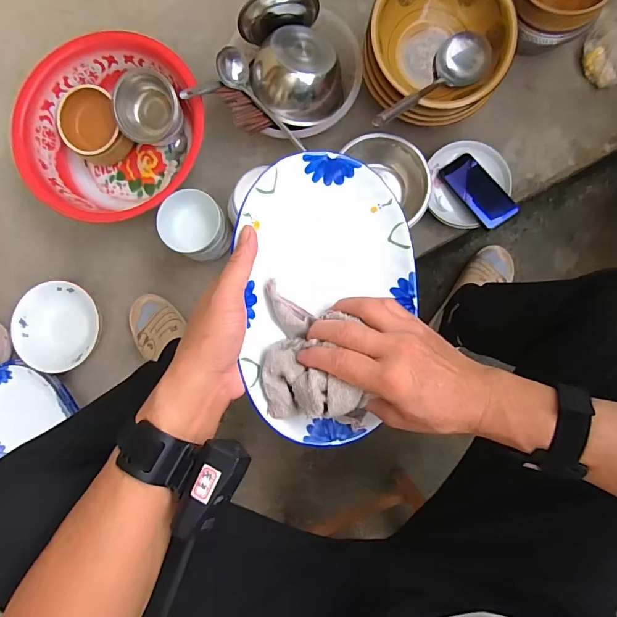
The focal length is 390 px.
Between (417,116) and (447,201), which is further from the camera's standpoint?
(447,201)

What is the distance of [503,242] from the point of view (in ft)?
2.964

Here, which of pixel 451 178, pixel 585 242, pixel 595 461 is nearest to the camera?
pixel 595 461

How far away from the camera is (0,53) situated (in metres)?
0.907

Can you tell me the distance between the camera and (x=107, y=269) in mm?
827

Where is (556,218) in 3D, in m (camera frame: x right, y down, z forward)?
(0.567, -0.205, 0.884)

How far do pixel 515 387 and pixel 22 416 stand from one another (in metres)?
0.912

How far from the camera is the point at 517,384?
12.61 inches

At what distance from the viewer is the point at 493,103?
2.677ft

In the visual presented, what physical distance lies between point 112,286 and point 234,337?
0.640 m

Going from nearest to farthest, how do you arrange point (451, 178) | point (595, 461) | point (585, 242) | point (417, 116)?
point (595, 461), point (417, 116), point (451, 178), point (585, 242)

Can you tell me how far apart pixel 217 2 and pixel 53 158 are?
0.512 meters

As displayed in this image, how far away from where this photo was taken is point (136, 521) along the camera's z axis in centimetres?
27.9

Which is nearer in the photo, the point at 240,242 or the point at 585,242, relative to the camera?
the point at 240,242

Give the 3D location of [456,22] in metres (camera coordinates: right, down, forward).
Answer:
(0.279, -0.540, 0.732)

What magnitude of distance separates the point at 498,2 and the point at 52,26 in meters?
0.985

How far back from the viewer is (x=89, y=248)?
0.830 m

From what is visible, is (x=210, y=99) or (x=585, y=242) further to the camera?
(x=585, y=242)

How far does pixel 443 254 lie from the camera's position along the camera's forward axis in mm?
903

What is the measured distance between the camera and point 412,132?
0.758 meters

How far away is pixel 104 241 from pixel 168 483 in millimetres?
675

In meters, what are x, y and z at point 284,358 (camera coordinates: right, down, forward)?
(-0.021, 0.043, 0.339)

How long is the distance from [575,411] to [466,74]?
2.200 ft
